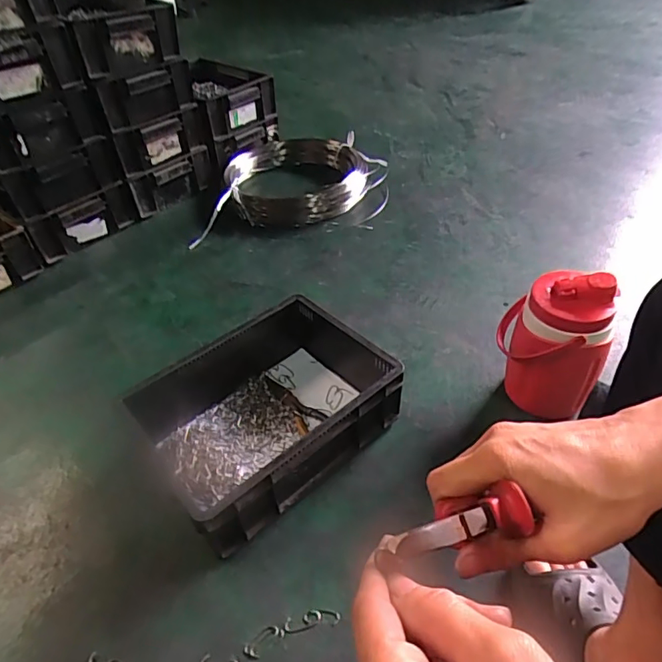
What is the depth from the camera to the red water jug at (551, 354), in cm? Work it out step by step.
Edge pixels: (557, 270), (557, 420)
True size parallel to the image plane ≈ 21.7 cm
Size in the image = 420 - 270 = 150 px
Focal length ≈ 490 px
Distance = focal length × true size / size in the image = 490 × 21.7 / 150 = 70.9 cm
